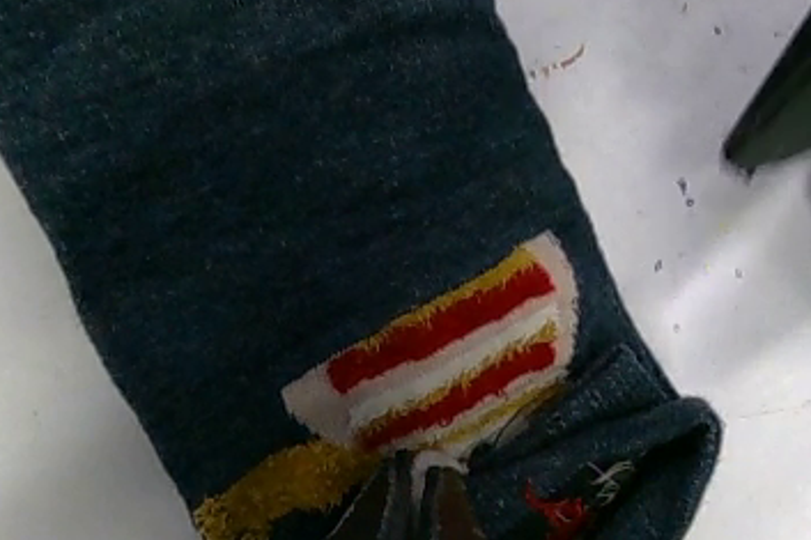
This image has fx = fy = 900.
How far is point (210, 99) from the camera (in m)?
0.12
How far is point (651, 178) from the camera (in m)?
0.18
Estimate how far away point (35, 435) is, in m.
0.13
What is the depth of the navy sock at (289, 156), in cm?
13.9
